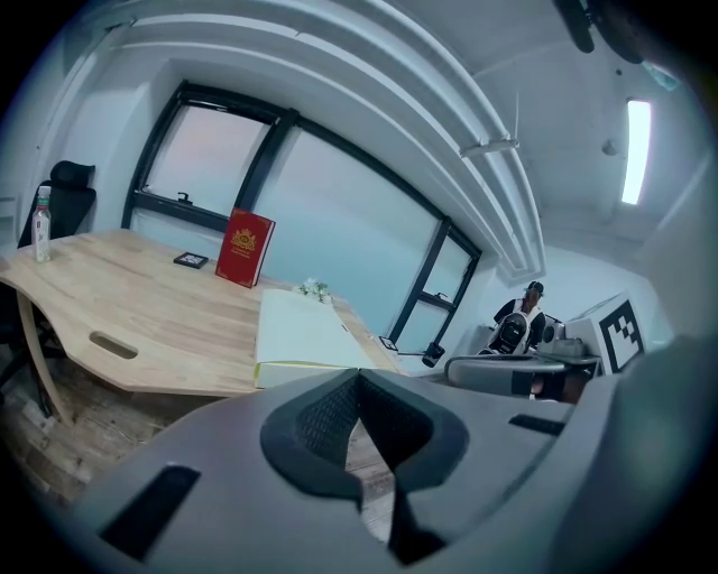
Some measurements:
> Is it pixel 393,313 or pixel 355,133 that's farther from the camera? Answer in JSON.
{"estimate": "pixel 393,313"}
> Is it pixel 199,262 or pixel 447,272 that's farther from the camera? Answer in JSON.
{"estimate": "pixel 447,272"}
> Is it pixel 251,239 or pixel 214,316 that's farther from the camera? Answer in JSON.
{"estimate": "pixel 251,239"}
> Quick one: depth of pixel 327,280, in mm? Answer in JSON.
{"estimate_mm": 1390}
> Not the pixel distance, the real one: how far is pixel 393,313 from pixel 447,272, in mm? Answer in JSON.
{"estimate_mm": 853}
